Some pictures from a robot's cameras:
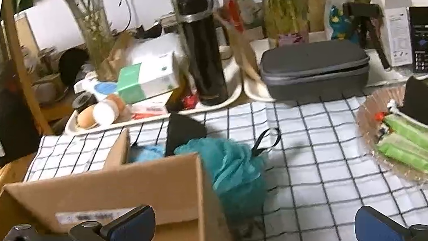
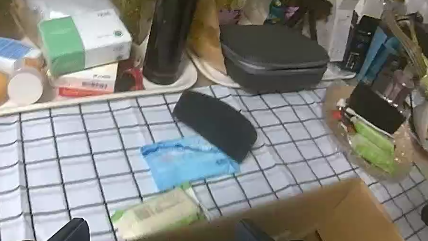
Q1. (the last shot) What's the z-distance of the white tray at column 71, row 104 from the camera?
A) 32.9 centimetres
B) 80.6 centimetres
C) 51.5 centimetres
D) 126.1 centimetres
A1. C

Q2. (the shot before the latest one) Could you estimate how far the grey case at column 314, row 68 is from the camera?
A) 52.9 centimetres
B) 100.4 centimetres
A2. A

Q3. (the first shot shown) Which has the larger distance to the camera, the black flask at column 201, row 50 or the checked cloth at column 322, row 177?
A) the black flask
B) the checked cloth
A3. A

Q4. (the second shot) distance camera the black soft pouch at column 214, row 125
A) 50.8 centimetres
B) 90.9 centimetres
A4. A

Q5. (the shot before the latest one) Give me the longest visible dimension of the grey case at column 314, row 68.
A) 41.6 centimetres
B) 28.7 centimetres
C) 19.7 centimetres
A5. C

